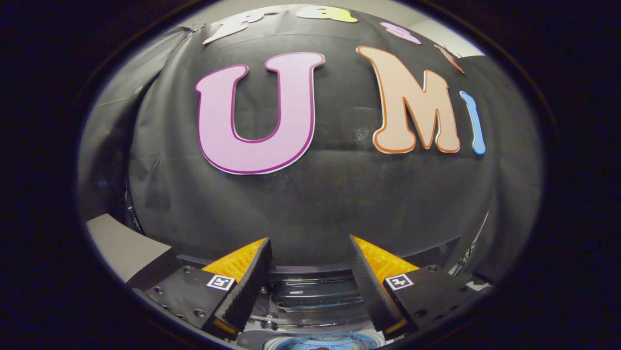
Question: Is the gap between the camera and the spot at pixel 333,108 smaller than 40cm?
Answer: yes

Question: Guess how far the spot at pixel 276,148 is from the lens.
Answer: 29.5cm

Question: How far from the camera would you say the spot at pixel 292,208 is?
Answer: 32.5cm

